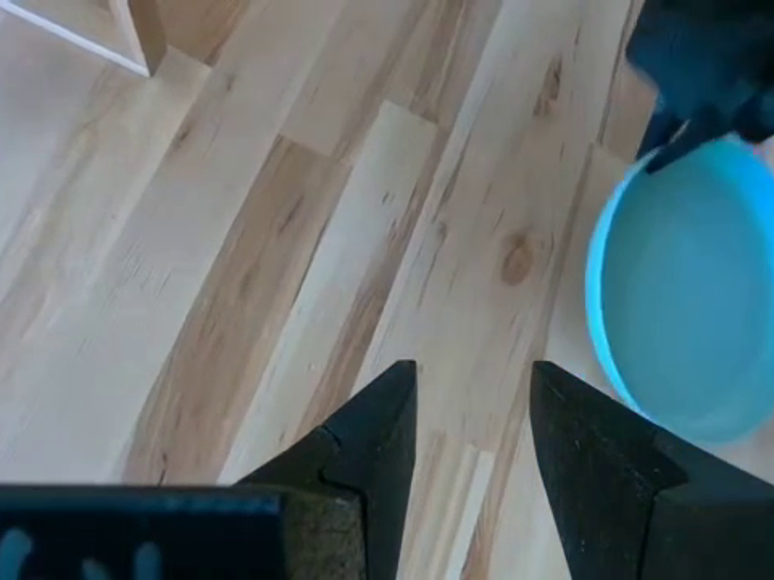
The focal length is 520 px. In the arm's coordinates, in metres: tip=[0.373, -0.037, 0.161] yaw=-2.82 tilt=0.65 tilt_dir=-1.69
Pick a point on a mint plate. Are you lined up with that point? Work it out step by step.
Mint plate: pixel (705, 306)
Spot straight below the gripper: (351, 405)
Error right in the picture ≈ 0.236 m
Error up in the picture ≈ 0.066 m
Picture right, in the arm's axes = (cos(yaw), sin(yaw)) = (cos(-2.82), sin(-2.82)) = (-0.949, -0.316)
Picture up, in the arm's axes = (-sin(yaw), cos(yaw)) = (0.316, -0.949)
Move = error right · picture right + error up · picture up = 0.236 · (-0.949, -0.316) + 0.066 · (0.316, -0.949) = (-0.203, -0.137) m
Target = tip + move = (0.373, -0.037) + (-0.203, -0.137) = (0.170, -0.174) m
Length of the move = √((-0.203)² + (-0.137)²) = 0.245 m
Lined up (within 0.02 m)? 0.245 ≥ 0.02, so no
